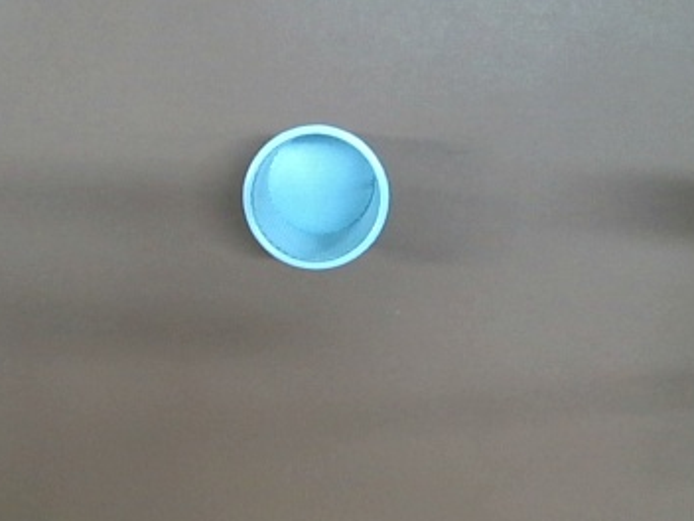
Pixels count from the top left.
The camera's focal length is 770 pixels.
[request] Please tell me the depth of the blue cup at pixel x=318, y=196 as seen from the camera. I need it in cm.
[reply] 56.0 centimeters
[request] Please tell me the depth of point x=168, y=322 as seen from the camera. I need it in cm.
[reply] 59.2 centimeters
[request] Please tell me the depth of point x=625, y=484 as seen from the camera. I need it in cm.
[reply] 62.5 centimeters
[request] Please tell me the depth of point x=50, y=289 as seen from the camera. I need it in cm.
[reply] 58.5 centimeters
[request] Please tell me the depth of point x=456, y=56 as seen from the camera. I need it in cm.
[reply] 54.8 centimeters
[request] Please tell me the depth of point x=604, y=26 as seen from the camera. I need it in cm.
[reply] 54.4 centimeters
